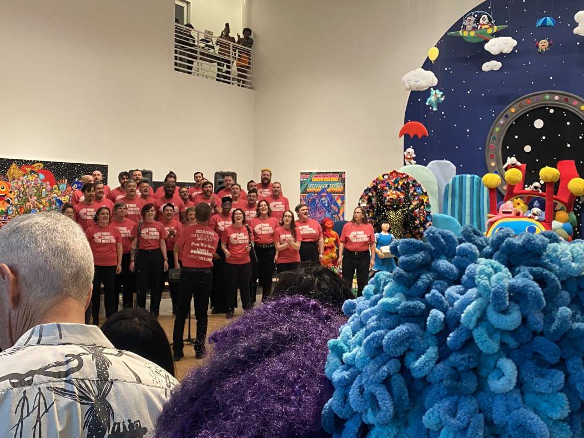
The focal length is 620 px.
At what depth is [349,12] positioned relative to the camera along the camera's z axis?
1118cm

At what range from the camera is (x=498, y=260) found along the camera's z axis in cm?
53

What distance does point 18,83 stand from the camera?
8193mm

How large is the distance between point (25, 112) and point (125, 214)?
89.1 inches

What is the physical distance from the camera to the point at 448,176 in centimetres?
974

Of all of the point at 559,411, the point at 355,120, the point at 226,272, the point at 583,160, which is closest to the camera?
the point at 559,411

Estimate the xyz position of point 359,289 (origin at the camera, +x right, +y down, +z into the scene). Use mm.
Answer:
(810, 839, 7463)

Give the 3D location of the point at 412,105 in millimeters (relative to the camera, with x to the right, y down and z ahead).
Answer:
(2048, -1931, 10439)

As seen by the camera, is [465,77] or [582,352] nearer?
[582,352]

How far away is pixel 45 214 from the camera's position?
126 cm

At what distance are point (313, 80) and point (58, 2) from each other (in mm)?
4621

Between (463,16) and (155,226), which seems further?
(463,16)

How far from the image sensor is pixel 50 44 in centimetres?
854

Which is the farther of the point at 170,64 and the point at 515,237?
the point at 170,64

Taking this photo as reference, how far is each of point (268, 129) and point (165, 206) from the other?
4963mm

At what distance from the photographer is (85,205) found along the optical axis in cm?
737

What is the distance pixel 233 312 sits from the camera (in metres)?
7.38

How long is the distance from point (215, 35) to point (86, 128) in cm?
430

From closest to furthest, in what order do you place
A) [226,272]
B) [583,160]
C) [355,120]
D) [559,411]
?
[559,411], [226,272], [583,160], [355,120]

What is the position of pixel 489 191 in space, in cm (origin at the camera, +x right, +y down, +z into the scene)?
(294, -41, 910)

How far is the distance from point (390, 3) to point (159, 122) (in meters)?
4.50

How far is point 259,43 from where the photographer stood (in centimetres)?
1225

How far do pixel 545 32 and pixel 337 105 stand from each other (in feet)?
12.4
